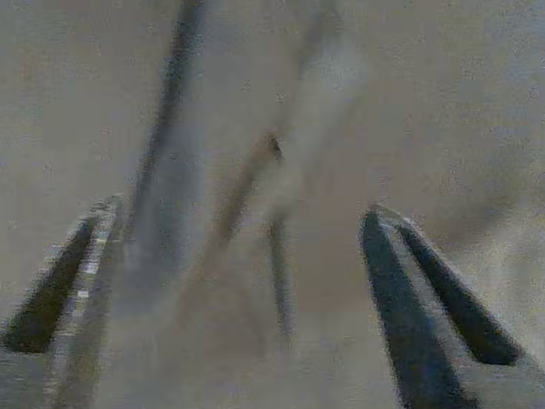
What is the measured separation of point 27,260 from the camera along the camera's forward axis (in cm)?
20.0

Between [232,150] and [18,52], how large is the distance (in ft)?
0.367

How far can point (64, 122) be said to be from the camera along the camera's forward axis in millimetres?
208

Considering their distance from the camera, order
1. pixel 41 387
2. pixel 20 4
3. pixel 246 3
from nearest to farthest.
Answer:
pixel 41 387 → pixel 20 4 → pixel 246 3

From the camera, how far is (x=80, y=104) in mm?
211

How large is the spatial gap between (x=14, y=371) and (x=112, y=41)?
187mm

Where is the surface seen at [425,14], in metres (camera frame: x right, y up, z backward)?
(0.095, 0.120, -0.320)

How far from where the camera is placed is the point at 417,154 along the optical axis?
0.323 m

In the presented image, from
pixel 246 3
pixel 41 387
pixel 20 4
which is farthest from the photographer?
pixel 246 3

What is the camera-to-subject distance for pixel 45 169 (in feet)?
0.665

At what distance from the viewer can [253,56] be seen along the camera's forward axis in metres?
0.257

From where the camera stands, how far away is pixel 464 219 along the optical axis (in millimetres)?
349

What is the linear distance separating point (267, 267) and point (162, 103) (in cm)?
10.8

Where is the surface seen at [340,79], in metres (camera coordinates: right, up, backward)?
(0.038, 0.072, -0.286)

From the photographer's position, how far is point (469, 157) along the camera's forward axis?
1.129 feet

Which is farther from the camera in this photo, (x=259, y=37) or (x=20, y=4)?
(x=259, y=37)

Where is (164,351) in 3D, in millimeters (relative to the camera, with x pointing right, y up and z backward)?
(-60, -81, -251)

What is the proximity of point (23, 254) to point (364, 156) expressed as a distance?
0.203 m

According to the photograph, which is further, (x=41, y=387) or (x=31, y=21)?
(x=31, y=21)

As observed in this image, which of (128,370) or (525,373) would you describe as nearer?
(525,373)

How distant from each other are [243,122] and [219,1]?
0.062 metres

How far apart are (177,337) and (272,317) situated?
5.7cm

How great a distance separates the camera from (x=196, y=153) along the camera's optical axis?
0.240m
